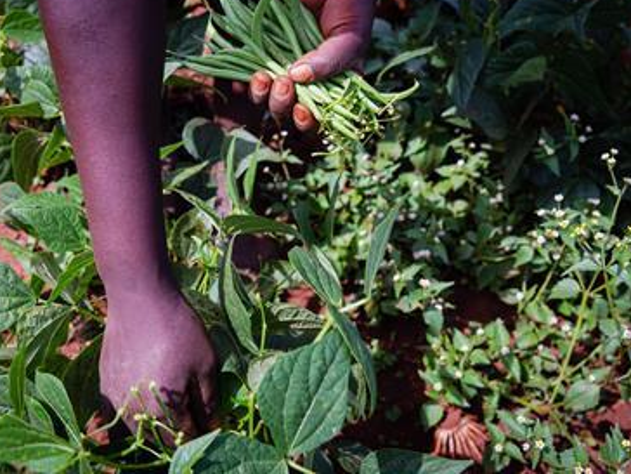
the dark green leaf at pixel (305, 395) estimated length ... 7.6cm.
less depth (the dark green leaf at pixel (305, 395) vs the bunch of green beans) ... The dark green leaf.
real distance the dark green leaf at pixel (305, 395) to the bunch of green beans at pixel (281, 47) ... 32.2cm.
